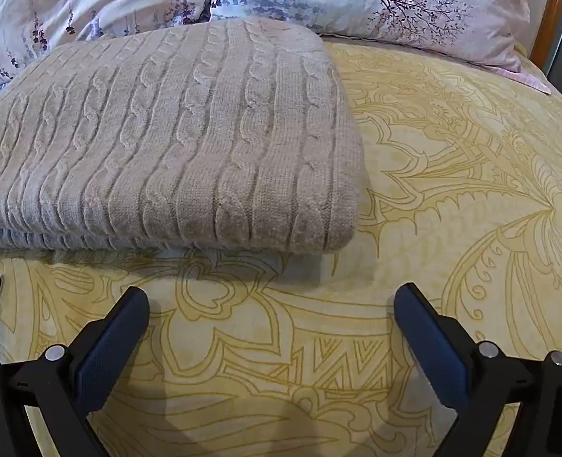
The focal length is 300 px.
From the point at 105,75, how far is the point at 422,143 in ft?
0.64

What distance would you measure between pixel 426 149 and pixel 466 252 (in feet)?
0.25

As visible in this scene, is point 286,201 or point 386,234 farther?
point 386,234

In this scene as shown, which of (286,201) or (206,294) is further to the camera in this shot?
(206,294)

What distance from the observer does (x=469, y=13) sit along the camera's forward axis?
8.20 inches

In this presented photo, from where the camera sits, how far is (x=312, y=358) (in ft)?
0.33

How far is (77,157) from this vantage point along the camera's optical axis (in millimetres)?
105

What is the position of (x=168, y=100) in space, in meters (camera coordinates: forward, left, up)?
(0.121, 0.052, 0.058)

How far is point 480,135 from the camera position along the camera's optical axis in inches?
7.17

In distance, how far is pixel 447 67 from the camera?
0.25 meters

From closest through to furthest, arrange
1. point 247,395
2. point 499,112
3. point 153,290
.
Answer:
point 247,395
point 153,290
point 499,112

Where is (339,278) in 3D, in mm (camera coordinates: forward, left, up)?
(120, -24, -21)

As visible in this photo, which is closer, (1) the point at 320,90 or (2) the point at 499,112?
(1) the point at 320,90

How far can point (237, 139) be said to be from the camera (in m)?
0.11

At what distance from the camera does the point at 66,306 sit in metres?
0.10

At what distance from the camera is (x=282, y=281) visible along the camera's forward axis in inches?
4.66

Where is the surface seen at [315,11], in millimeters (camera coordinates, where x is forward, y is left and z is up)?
(236, -36, 215)

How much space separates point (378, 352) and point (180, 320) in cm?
7.7

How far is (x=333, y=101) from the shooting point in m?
0.12

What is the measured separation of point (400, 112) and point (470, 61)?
0.655 ft

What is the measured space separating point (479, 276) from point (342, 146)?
93mm

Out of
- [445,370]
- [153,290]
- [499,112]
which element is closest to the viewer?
[445,370]

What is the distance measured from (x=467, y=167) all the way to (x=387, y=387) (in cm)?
14.3
